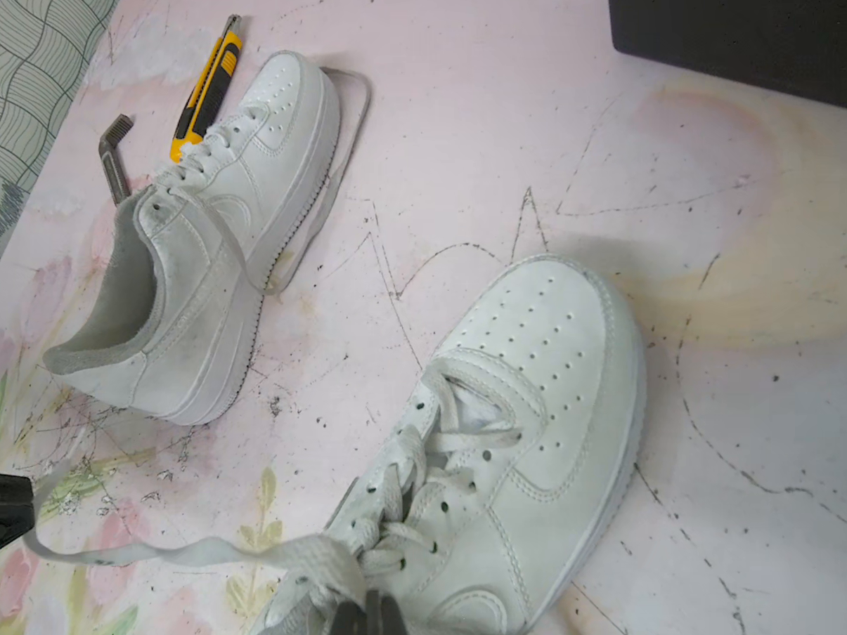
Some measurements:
Q1. Edge to edge, how wide is the shoe near (164, 344)? Use cm. Roughly is fine. Return JSON.
A1. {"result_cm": 10}

Q2. Need to know how long the shoe near (164, 344) is before moving on. Use cm. Roughly is fine. Return JSON.
A2. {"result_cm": 27}

Q3. I want to know how far the yellow utility knife near (206, 98) is from the shoe near (164, 344). Use cm. Roughly is fine. Return JSON.
A3. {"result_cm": 28}

Q4. I want the one farther from the camera, the yellow utility knife or the shoe near (164, 344). Return JSON.
A4. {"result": "yellow utility knife"}

